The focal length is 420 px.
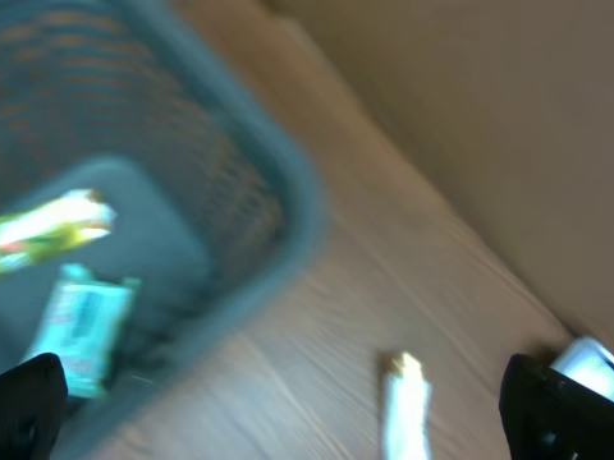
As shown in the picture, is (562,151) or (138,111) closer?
(138,111)

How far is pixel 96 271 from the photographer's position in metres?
0.461

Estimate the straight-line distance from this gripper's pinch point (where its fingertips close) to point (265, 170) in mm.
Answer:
228

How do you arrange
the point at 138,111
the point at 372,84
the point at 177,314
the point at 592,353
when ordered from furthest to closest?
the point at 372,84 > the point at 592,353 > the point at 177,314 > the point at 138,111

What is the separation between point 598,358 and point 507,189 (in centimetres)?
24.4

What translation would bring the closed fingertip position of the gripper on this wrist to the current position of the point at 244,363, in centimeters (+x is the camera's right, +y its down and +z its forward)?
(-6.9, 13.1, 41.3)

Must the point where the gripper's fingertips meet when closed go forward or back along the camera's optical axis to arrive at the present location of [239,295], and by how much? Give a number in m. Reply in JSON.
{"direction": "forward", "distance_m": 0.157}

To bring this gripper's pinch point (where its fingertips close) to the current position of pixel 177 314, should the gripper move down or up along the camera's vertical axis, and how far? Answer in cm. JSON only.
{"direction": "down", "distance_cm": 6.5}

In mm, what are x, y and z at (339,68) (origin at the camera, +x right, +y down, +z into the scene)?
(52, -266, 689)

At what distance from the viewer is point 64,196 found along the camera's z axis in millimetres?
471

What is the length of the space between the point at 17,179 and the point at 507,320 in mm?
674

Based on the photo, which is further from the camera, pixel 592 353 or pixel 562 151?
pixel 592 353

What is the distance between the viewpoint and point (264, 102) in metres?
0.632

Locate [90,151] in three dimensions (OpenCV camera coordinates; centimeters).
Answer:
(-26.0, -9.4, 47.8)

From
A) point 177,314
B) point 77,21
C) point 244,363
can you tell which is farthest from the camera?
point 244,363

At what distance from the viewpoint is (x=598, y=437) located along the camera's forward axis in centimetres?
6.7

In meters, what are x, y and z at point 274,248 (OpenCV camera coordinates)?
(-0.023, 0.013, 0.283)

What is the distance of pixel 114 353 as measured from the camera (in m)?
0.434

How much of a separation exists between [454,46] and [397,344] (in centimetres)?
39.2

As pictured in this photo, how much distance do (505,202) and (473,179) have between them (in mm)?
54

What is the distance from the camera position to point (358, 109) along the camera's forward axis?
0.681 m

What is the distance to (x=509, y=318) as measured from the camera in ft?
2.108

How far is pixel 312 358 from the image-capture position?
53.6 centimetres

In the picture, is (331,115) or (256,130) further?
(331,115)

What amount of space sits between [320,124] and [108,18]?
37.4 centimetres

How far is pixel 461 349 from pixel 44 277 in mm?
548

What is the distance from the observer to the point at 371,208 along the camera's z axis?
630 millimetres
